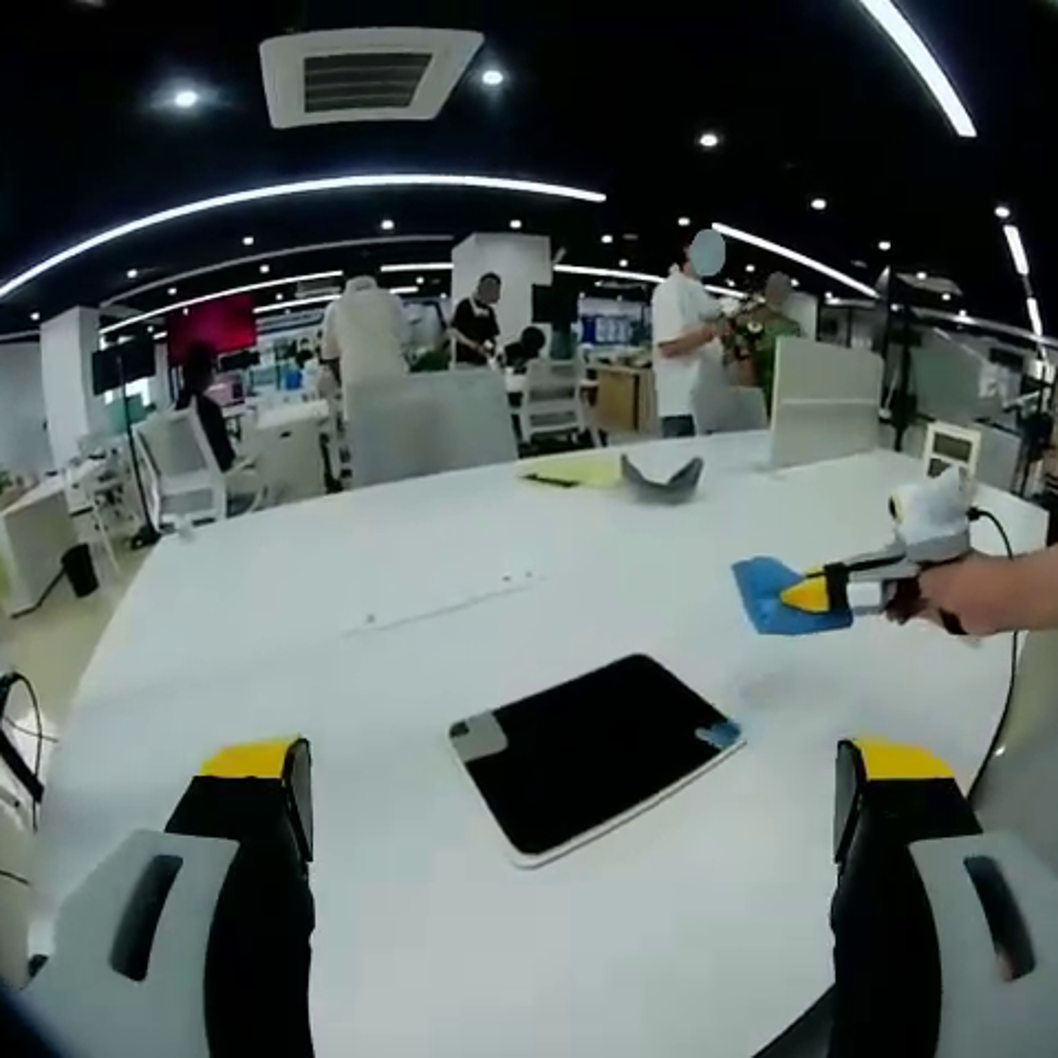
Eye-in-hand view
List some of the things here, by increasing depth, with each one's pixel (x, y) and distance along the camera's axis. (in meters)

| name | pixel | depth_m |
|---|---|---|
| black tablet | [560, 768] | 0.362 |
| yellow paper | [587, 470] | 1.152 |
| gray office chair | [424, 424] | 1.168 |
| gray office chair | [188, 483] | 1.594 |
| gray office chair | [719, 406] | 1.658 |
| gray office chair | [552, 404] | 3.184 |

